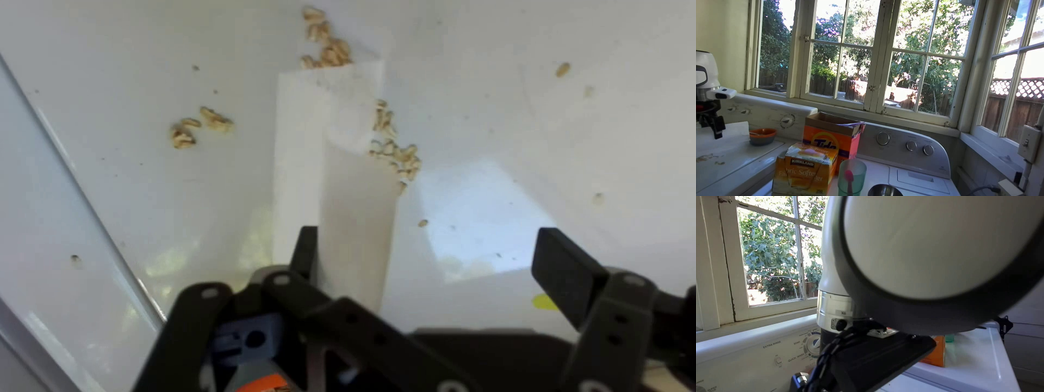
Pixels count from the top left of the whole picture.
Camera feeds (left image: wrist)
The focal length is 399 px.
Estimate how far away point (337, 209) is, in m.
0.24
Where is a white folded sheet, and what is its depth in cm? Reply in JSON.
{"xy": [357, 206], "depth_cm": 24.5}
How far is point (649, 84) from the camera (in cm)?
21.7
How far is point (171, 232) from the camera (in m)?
0.25
